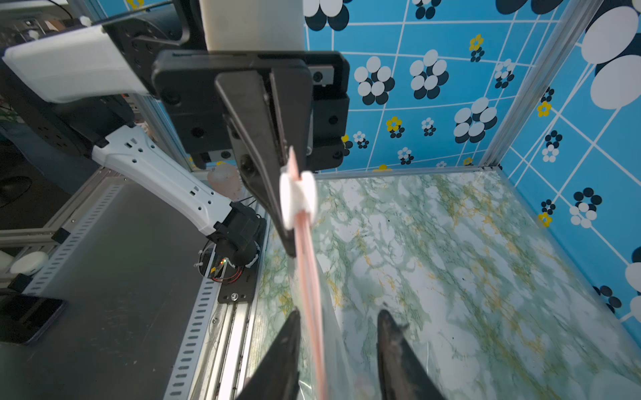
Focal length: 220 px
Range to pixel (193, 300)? It's roughly 467 millimetres from the lens.
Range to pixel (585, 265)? It's roughly 508 millimetres from the lens.
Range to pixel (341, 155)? It's roughly 164 millimetres from the lens.
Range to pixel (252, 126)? It's roughly 94 millimetres from the lens.
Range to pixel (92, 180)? It's roughly 678 millimetres from the lens.
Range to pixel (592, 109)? It's roughly 483 millimetres from the lens.
